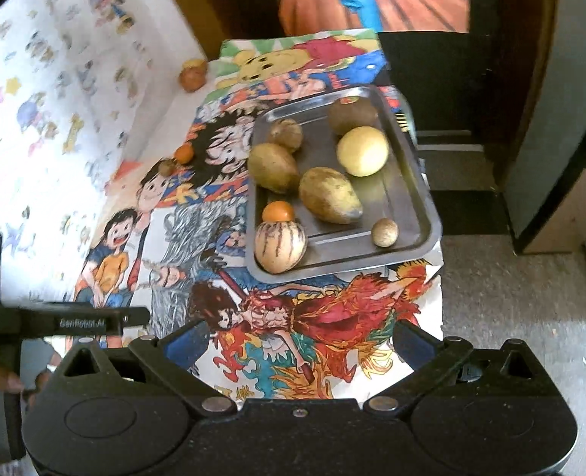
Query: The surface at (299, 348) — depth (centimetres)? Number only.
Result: 25.1
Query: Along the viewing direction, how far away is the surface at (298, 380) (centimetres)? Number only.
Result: 23.5
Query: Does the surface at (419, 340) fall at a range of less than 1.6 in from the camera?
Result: No.
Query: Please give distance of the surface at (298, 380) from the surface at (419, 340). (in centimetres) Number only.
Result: 17.1
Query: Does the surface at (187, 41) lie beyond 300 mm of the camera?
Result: Yes.
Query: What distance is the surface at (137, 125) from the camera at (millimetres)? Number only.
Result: 496
